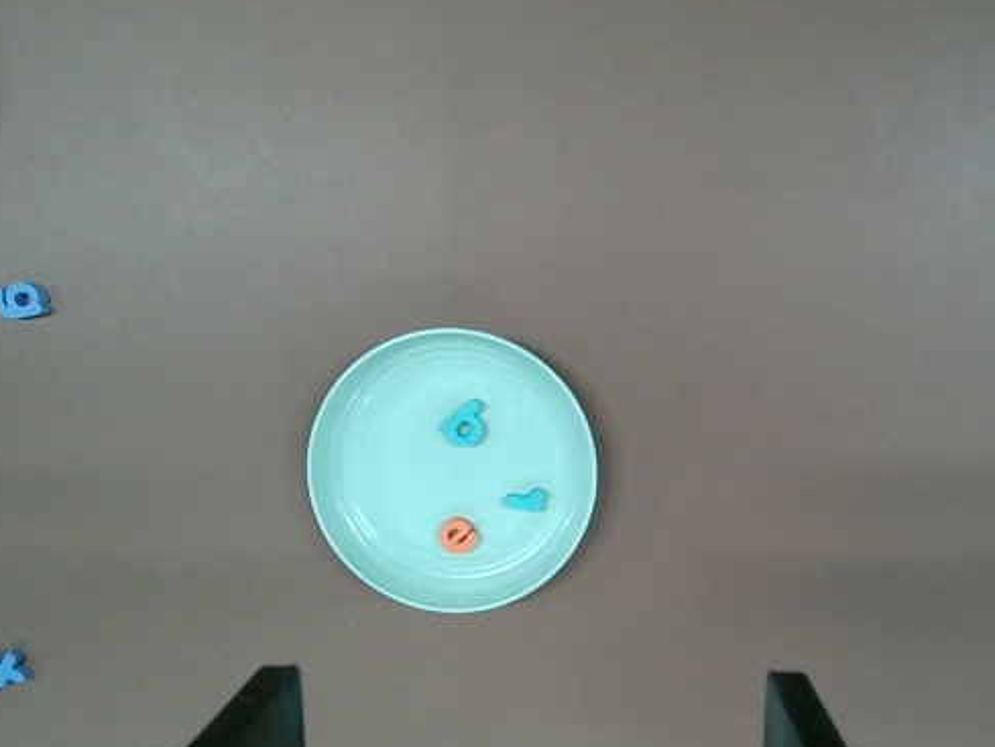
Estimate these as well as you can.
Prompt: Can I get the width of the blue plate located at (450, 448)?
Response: 7.8 inches

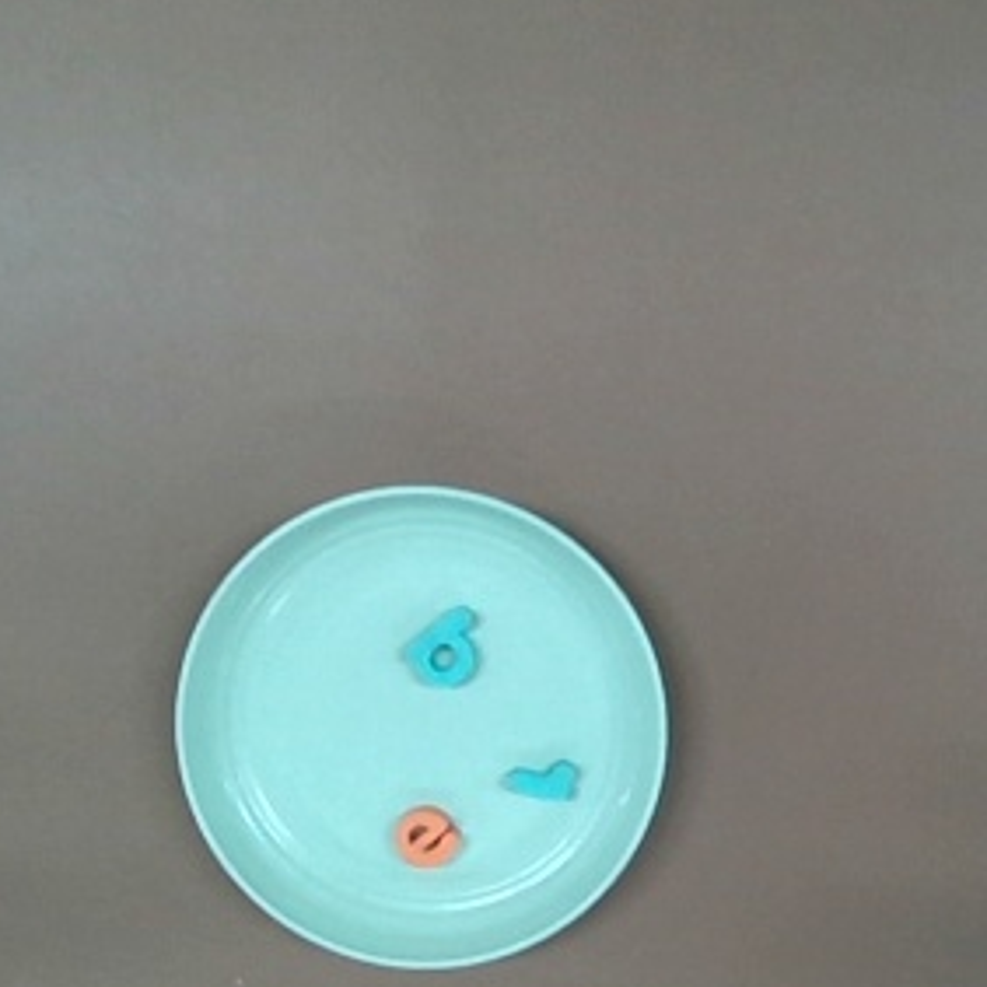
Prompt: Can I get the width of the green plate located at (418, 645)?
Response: 7.8 inches

